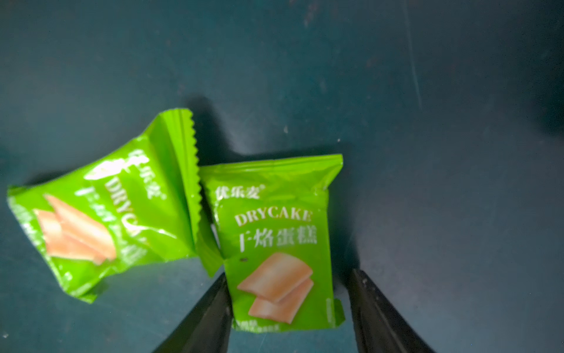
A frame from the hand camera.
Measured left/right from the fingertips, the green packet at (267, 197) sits 0.7 centimetres to the left.
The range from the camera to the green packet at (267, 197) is 7.3 centimetres.
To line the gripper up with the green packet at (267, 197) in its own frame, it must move 4.8 centimetres up.
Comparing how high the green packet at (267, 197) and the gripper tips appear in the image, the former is higher.
